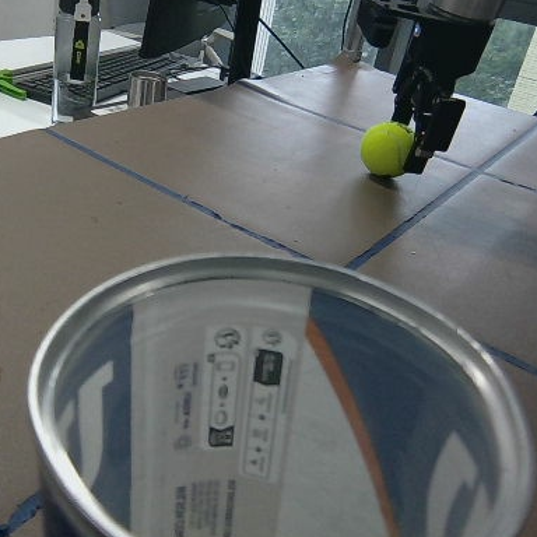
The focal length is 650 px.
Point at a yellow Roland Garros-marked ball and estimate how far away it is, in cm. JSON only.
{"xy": [385, 146], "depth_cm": 74.8}
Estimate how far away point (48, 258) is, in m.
0.520
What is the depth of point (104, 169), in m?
0.688
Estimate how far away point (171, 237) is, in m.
0.579
